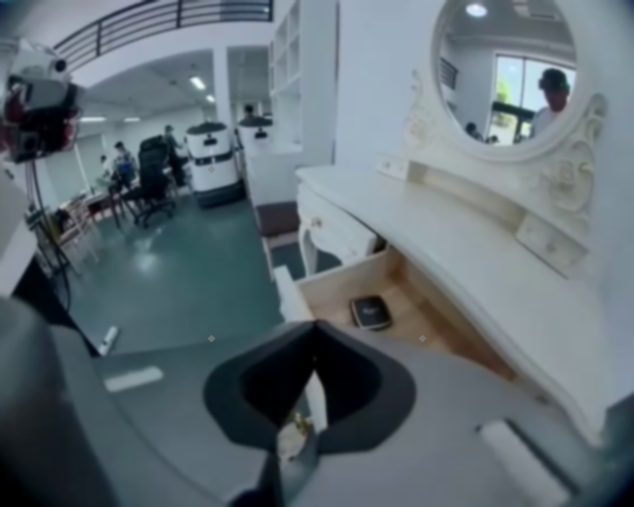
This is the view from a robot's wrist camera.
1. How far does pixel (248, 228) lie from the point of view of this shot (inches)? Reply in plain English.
About 67.0 inches.
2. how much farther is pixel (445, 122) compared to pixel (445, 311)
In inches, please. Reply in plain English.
About 4.4 inches.
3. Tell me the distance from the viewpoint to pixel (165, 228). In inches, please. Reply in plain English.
Close to 67.2 inches.
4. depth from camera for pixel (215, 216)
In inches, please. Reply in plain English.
Maybe 74.8 inches.
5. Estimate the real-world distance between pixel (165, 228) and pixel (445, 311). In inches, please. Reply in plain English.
Around 100.6 inches, point to point.
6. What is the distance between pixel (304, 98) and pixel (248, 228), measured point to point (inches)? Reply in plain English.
Looks like 49.8 inches.
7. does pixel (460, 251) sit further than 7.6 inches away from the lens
yes
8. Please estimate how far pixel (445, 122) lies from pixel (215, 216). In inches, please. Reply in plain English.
87.9 inches
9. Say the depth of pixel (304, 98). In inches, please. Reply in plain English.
Looks like 34.4 inches.
